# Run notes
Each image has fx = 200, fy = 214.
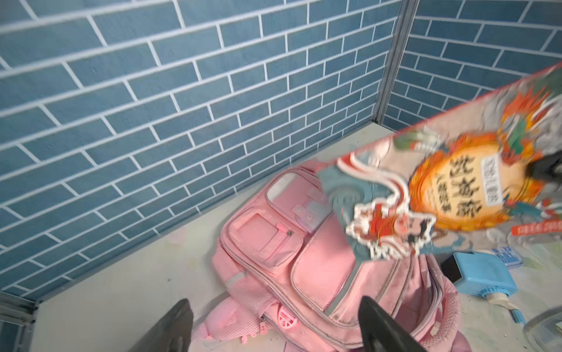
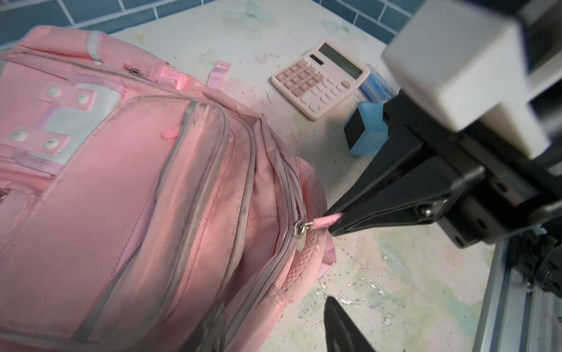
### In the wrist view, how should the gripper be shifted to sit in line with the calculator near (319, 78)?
right: 3.5 inches, up: 3.9 inches

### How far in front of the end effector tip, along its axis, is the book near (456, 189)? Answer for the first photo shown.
~5.1 inches

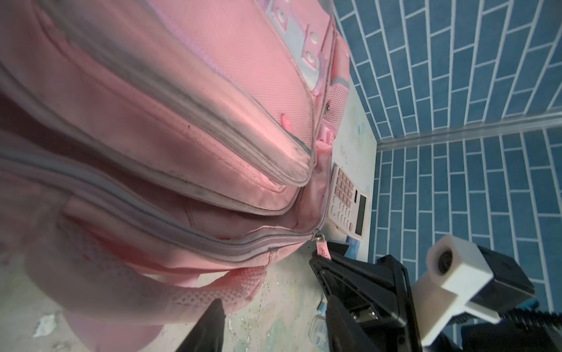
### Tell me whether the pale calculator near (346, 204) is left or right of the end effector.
right

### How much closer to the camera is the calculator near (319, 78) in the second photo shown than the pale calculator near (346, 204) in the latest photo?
3.6 inches

